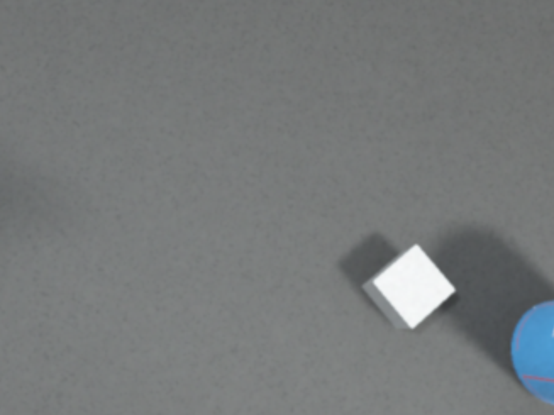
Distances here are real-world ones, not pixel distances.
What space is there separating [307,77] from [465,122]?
11.5 centimetres

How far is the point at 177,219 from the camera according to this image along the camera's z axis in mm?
373

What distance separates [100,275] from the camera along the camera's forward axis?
1.189ft

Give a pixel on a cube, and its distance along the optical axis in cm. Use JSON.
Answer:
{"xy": [409, 288], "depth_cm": 33.6}

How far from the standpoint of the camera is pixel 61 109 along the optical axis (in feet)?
1.26

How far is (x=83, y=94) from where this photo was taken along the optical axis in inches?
15.24

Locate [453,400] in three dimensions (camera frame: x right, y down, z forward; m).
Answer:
(0.112, 0.122, 0.357)

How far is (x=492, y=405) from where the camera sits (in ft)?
1.17

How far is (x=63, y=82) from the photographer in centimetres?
38.8

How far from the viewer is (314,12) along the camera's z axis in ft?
1.34

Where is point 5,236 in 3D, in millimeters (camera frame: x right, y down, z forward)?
(-166, 18, 365)

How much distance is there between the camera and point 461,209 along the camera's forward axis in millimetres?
385
